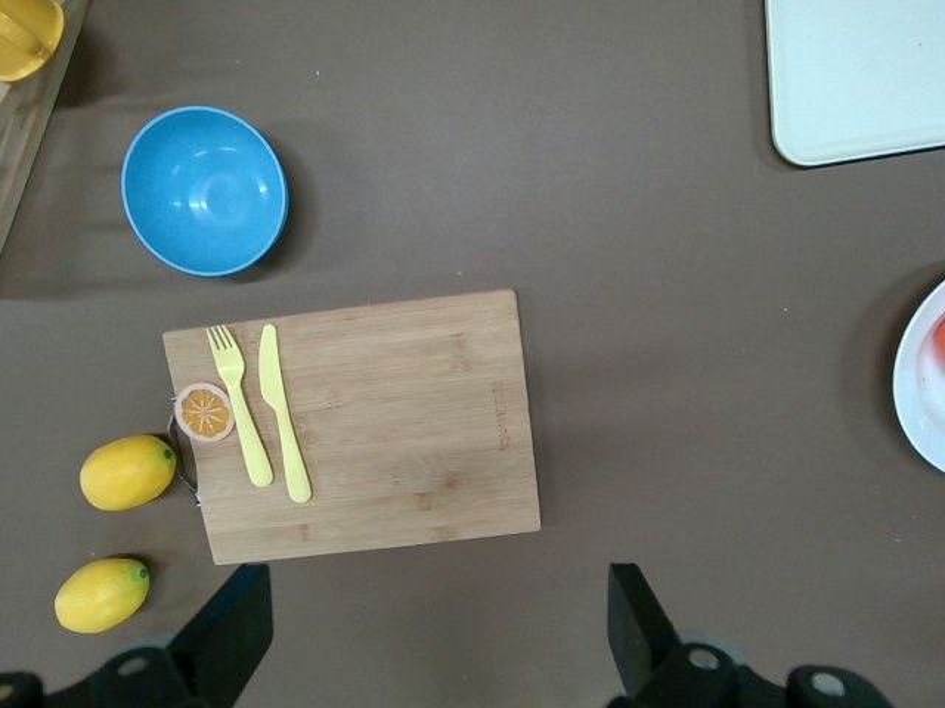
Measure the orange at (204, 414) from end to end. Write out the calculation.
True size ≈ 5.7 cm
Opposite edges: (194, 383), (213, 441)
Apparent size = √((213 - 194)² + (441 - 383)²) = 61 px
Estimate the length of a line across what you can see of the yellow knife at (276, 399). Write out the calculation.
True size ≈ 16.7 cm
Opposite edges: (262, 333), (300, 502)
Apparent size = √((300 - 262)² + (502 - 333)²) = 173 px
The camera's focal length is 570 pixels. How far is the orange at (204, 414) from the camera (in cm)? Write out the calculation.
Distance = focal length · true size / apparent size = 570 · 5.7 / 61 = 53.3 cm
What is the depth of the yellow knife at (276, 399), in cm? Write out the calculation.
Distance = focal length · true size / apparent size = 570 · 16.7 / 173 = 55.0 cm
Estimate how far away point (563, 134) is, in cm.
50.8
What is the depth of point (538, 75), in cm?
49.9
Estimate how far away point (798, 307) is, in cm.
53.3
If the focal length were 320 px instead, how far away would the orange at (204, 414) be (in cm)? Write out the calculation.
Distance = focal length · true size / apparent size = 320 · 5.7 / 61 = 29.9 cm
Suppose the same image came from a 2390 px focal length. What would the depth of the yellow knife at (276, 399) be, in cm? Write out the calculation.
Distance = focal length · true size / apparent size = 2390 · 16.7 / 173 = 230.7 cm
